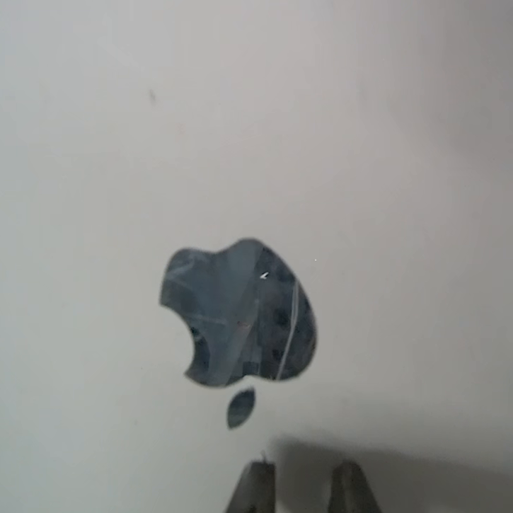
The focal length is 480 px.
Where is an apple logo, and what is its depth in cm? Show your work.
Position in the image: (233, 291)
Edges: (227, 248), (248, 376)
Span in the image = √((248 - 227)² + (376 - 248)²) = 130 px
True span ≈ 2.7 cm
Distance from the camera = focal length · true span / span in the image = 480 · 2.7 / 130 = 10.0 cm
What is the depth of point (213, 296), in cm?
10.6
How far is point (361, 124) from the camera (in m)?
0.09
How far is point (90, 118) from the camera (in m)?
0.11
